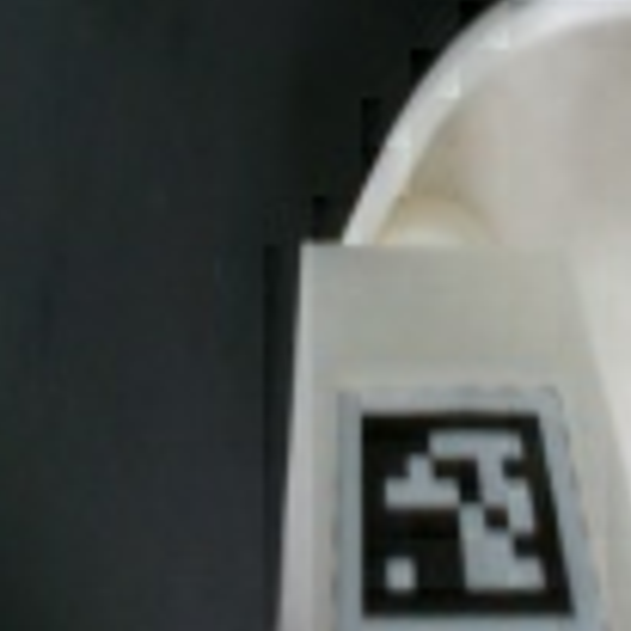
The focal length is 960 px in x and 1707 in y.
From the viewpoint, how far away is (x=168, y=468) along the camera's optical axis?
18.0 centimetres

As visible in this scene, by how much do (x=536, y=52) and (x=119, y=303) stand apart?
0.255ft

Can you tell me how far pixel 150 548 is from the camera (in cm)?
18.3

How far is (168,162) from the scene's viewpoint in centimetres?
17.2

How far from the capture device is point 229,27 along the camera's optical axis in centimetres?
16.7

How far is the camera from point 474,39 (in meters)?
0.16

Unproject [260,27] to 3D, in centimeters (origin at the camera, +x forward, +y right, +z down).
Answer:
(16.6, -0.9, -2.8)

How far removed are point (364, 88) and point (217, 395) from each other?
1.62 inches

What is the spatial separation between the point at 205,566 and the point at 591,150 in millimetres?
82

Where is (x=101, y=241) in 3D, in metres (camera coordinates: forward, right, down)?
(0.177, -0.038, -0.007)

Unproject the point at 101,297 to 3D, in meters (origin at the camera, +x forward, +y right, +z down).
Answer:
(0.178, -0.038, -0.002)

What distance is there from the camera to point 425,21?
0.530 feet

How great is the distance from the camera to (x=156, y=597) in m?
0.18

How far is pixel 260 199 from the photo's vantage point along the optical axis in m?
0.17

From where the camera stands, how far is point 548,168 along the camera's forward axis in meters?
0.16
